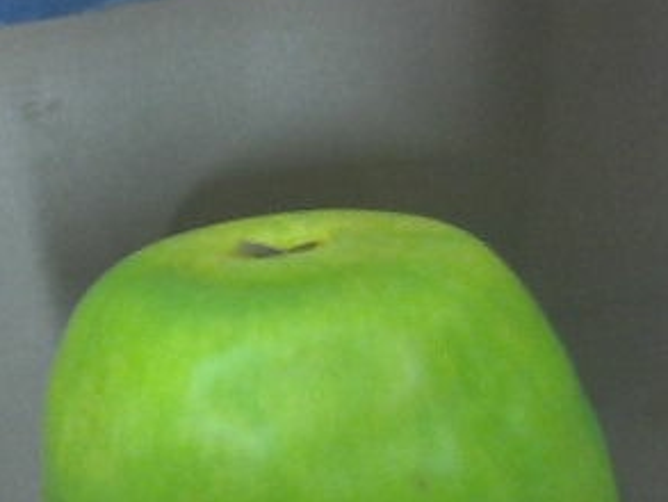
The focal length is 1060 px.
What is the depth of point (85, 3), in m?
0.181
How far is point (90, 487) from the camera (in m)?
0.144
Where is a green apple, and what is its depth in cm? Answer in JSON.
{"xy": [329, 487], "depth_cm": 13.2}
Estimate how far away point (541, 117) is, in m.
0.180
